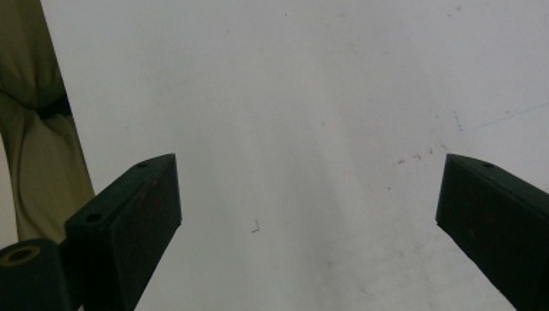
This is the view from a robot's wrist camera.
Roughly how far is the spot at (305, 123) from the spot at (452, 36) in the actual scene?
0.12 meters

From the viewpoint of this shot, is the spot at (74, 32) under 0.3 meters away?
yes

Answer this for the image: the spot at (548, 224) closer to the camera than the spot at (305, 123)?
yes

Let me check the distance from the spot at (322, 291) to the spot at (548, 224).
0.16 meters

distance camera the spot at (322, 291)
0.20 meters

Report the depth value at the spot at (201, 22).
0.22 meters

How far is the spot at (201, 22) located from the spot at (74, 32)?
0.09 meters

